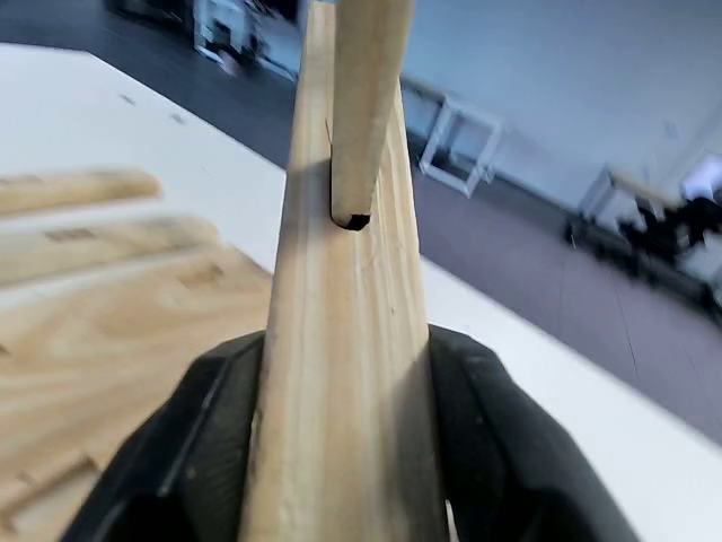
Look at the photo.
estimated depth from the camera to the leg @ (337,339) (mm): 80
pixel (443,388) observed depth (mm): 76
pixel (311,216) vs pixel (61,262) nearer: pixel (311,216)
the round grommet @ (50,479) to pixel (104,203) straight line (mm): Round grommet not found.
